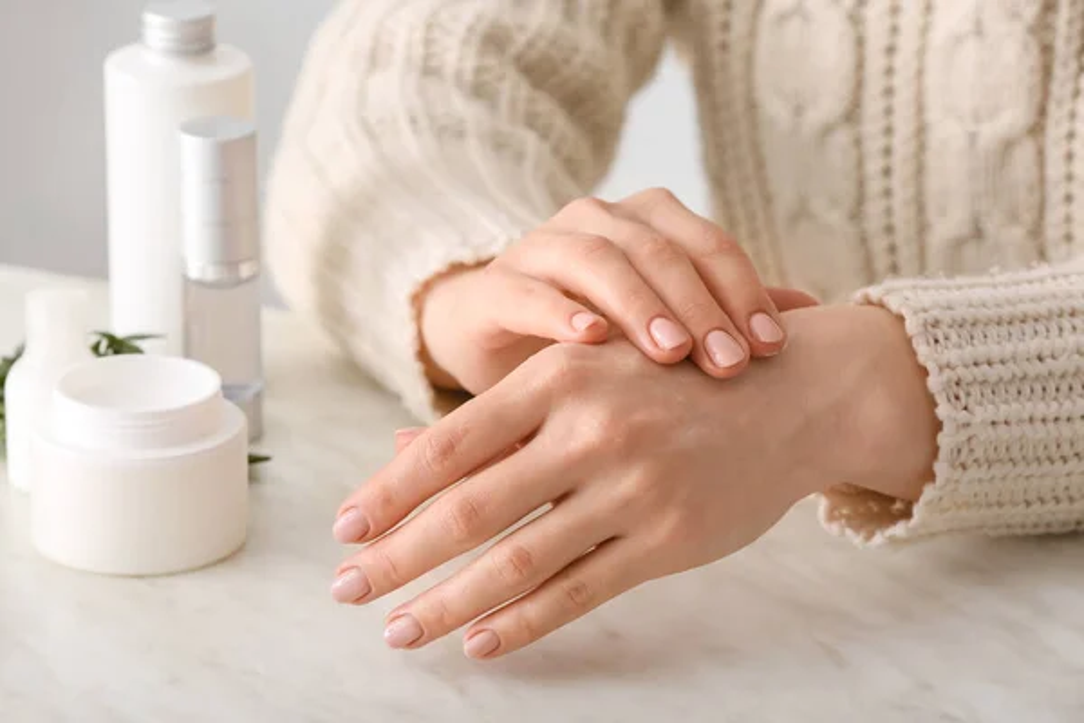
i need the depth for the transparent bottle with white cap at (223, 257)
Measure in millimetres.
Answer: It's roughly 885 millimetres from the lens.
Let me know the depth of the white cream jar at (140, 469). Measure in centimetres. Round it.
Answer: The white cream jar at (140, 469) sits about 79 centimetres away.
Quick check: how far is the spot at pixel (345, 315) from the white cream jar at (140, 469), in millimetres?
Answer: Approximately 187 millimetres.
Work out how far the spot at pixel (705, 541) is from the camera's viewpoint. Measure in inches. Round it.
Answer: Depth: 31 inches.
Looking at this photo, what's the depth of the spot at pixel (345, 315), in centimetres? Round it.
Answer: Somewhere near 97 centimetres.
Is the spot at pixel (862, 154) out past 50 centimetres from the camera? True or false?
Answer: True
